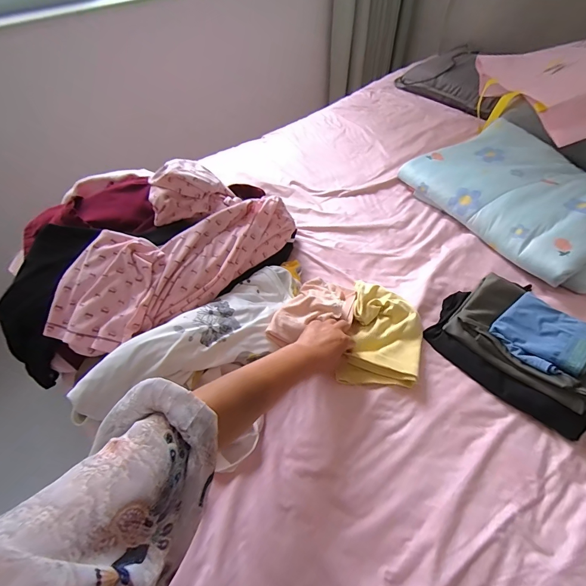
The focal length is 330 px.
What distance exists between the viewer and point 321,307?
639 millimetres

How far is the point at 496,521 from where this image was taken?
0.466 m

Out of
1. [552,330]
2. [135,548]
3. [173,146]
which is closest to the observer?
[135,548]

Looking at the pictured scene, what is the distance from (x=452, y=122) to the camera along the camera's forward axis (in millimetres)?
1231

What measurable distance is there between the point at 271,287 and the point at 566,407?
533 millimetres

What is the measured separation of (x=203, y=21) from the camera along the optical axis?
4.160ft

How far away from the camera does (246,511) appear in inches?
18.95

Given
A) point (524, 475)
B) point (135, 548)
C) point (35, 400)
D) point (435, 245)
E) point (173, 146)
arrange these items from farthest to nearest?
point (173, 146)
point (35, 400)
point (435, 245)
point (524, 475)
point (135, 548)

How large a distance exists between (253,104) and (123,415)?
1693mm

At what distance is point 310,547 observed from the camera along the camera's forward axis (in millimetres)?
455

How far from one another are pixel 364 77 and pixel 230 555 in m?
2.051

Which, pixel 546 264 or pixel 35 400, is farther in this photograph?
pixel 35 400

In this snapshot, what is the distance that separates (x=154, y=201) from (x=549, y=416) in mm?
789

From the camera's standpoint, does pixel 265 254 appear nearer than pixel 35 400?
Yes

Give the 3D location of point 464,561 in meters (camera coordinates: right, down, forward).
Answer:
(0.227, 0.356, 0.441)

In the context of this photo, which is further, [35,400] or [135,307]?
[35,400]

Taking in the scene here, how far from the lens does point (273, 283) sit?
68.5cm

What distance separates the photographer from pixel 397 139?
3.777 feet

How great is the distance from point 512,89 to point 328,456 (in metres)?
1.156

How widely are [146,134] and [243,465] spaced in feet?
4.383

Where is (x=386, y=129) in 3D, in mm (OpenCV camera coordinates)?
(338, -591, 1207)

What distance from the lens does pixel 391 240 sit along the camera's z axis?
0.822 meters

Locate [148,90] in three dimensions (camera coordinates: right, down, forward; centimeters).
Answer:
(-53.6, -75.3, 124.0)
